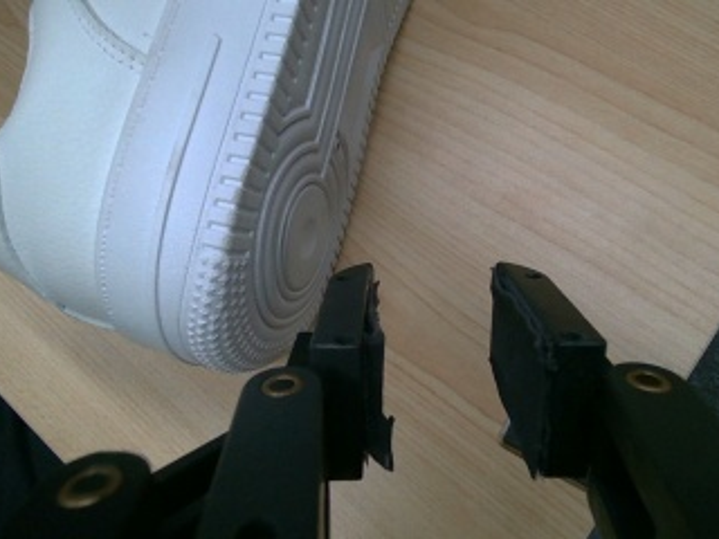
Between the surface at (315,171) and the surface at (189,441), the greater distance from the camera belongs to the surface at (189,441).
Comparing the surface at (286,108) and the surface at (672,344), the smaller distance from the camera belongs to the surface at (286,108).
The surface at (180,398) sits 186 millimeters from the camera.
